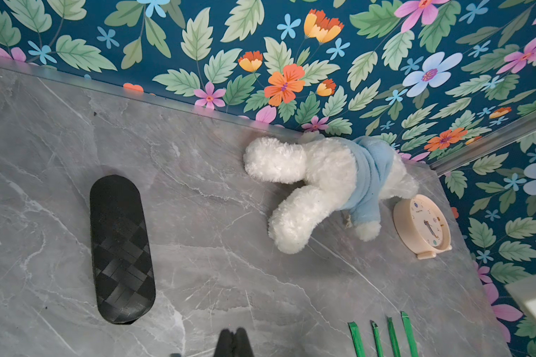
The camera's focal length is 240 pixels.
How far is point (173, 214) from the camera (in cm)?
34.3
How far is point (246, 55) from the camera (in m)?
0.37
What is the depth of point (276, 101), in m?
0.45
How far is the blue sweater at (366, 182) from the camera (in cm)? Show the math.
Real size ≈ 13.6 cm
Opposite edges: (364, 136), (368, 221)
Size in pixels = √((368 − 364)² + (221 − 136)²) = 85 px
Distance from the camera = focal length × real size / size in pixels = 240 × 13.6 / 85 = 38.4 cm
